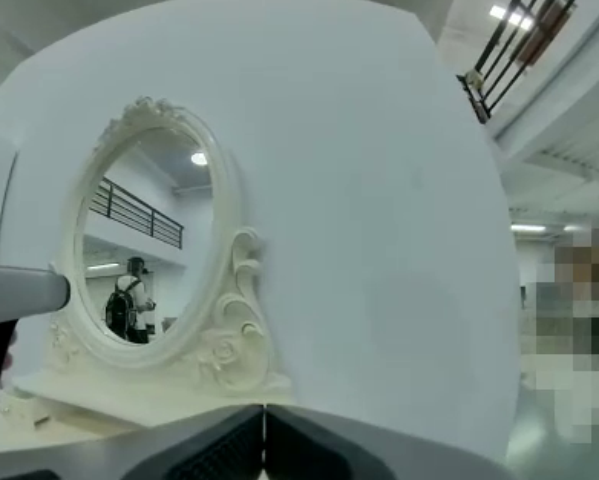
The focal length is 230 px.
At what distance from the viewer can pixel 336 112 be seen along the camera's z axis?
470mm

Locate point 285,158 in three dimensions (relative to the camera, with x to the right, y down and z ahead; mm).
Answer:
(-24, -156, 446)

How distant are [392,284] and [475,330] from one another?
0.19 m

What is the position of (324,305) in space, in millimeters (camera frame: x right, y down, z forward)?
(43, 110, 379)

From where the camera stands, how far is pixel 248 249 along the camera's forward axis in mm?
391

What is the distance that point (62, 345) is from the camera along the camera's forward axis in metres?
0.34

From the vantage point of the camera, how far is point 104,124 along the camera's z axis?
0.50 meters

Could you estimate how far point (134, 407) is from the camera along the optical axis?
0.870 ft

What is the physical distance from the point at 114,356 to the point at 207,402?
0.23 meters

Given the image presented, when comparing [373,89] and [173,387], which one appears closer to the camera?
[173,387]

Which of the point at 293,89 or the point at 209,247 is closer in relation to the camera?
the point at 209,247

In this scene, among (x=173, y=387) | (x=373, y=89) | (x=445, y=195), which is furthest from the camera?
(x=373, y=89)

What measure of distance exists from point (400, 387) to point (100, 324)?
65.3cm

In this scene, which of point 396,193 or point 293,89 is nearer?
point 396,193

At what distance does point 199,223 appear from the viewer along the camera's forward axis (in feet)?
1.43

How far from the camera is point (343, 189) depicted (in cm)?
42.9

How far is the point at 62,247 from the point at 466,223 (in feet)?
2.97

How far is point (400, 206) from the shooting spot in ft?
1.38

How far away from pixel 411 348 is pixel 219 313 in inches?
13.42

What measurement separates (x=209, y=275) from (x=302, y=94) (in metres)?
0.42

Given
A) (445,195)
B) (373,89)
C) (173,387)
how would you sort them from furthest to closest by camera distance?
1. (373,89)
2. (445,195)
3. (173,387)

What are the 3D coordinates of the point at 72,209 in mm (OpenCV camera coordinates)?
(-578, -113, 442)

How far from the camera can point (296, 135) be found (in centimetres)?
45.8
